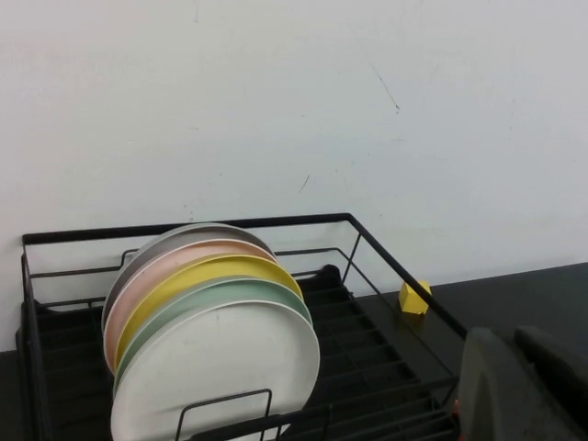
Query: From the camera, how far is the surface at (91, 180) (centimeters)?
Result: About 58.6 cm
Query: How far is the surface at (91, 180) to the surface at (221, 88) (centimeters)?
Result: About 16.8 cm
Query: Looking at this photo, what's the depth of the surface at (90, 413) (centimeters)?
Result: About 57.0 cm
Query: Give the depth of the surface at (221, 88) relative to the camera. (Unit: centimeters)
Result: About 58.1 cm
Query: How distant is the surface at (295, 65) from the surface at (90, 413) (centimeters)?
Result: About 42.0 cm
